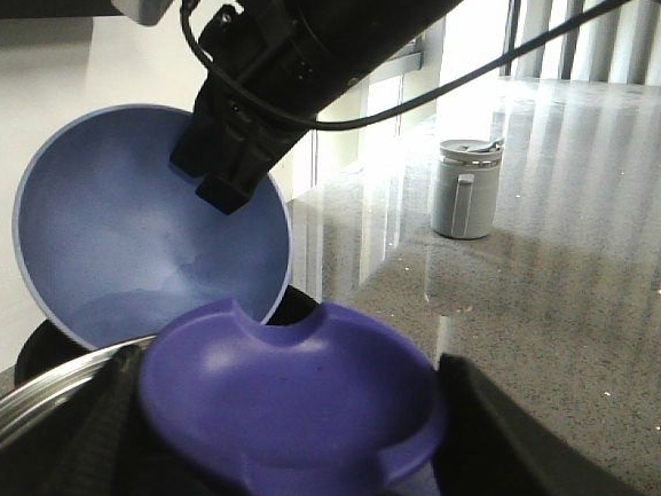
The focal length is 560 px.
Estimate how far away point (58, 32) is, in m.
0.487
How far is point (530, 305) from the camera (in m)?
0.623
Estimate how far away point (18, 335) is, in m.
0.515
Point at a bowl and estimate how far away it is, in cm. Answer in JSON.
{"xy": [119, 248], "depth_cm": 32.5}
